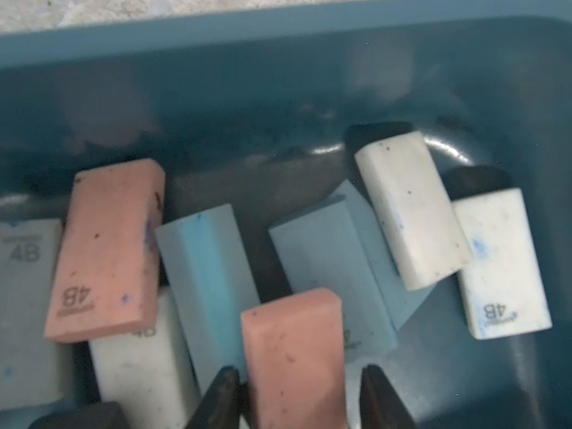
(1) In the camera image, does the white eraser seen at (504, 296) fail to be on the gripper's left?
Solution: Yes
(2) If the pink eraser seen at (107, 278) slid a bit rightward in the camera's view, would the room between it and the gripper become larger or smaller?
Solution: Smaller
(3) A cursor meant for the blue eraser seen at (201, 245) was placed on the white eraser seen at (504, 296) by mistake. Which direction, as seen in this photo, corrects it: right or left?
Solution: Left
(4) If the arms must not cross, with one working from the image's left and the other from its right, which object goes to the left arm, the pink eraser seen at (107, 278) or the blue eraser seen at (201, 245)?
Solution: The pink eraser
